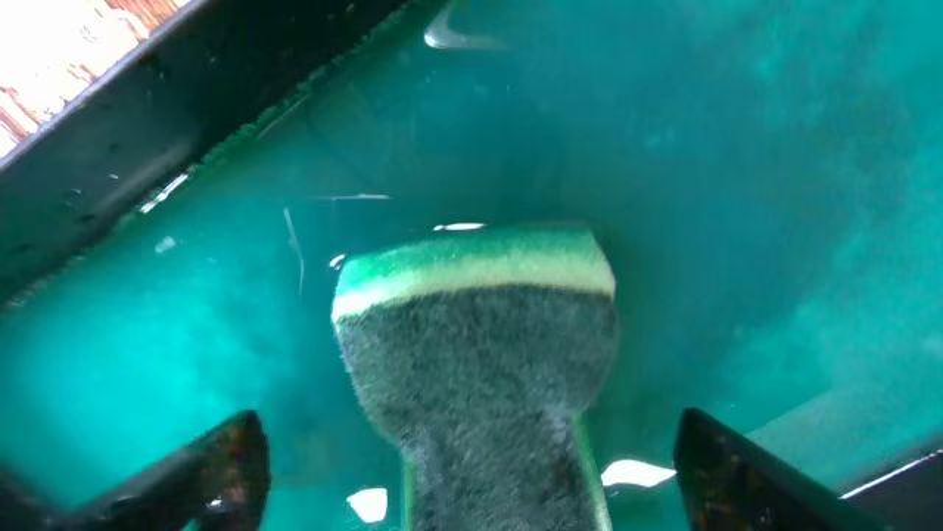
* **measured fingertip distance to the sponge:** 3cm
